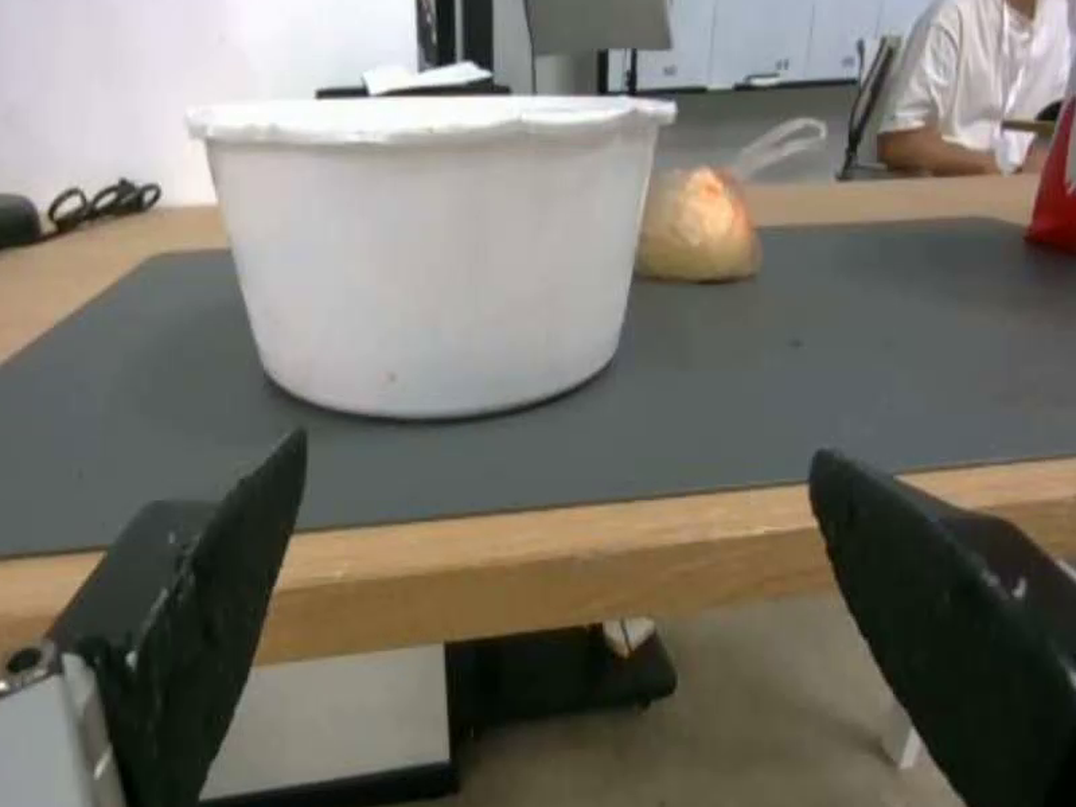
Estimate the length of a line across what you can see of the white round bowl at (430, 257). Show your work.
Real span ≈ 18.5 cm
Opposite edges: (233, 260), (637, 255)
Span in the image = √((637 − 233)² + (260 − 255)²) = 404 px
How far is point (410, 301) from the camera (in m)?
0.267
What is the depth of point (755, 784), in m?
1.141
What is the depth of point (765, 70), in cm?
280.0
